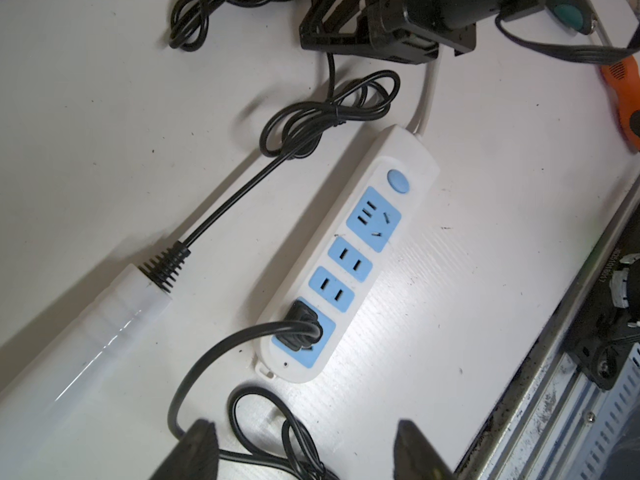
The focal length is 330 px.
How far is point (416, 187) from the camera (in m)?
0.25
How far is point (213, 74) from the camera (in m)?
0.23
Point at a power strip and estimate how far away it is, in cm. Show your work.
Position in the image: (341, 262)
Edge pixels: (271, 377), (415, 136)
Apparent size = √((415 - 271)² + (377 - 136)²) = 281 px
Actual size ≈ 18.9 cm
Depth = focal length · actual size / apparent size = 330 · 18.9 / 281 = 22.2 cm
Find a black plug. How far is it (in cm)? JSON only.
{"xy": [298, 342], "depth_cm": 20.7}
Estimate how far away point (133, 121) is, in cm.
21.5
